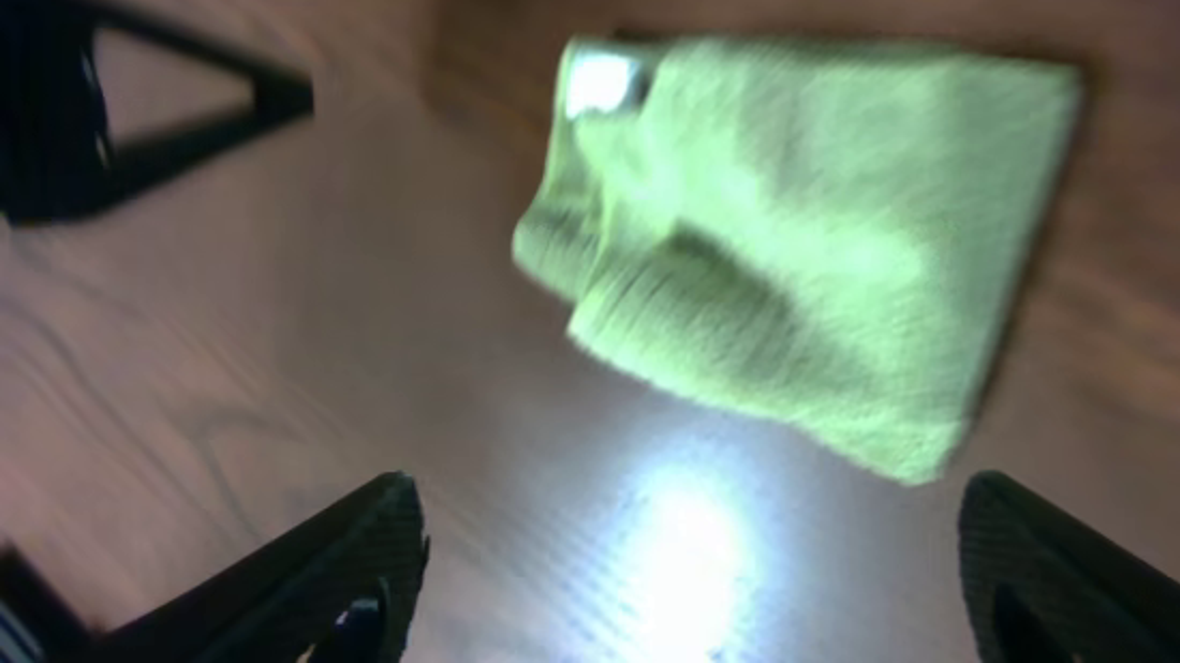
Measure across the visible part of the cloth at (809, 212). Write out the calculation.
Physical span ≈ 17.2 cm
Edge pixels: (554, 125), (1012, 283)
Span in pixels = √((1012 - 554)² + (283 - 125)²) = 484 px
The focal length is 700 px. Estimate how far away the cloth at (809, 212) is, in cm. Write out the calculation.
Depth = focal length · physical span / span in pixels = 700 · 17.2 / 484 = 24.9 cm
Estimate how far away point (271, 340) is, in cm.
36.5
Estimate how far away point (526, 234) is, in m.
0.276
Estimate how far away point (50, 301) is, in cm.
45.0
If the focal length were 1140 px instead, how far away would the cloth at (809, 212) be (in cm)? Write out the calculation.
Depth = focal length · physical span / span in pixels = 1140 · 17.2 / 484 = 40.5 cm
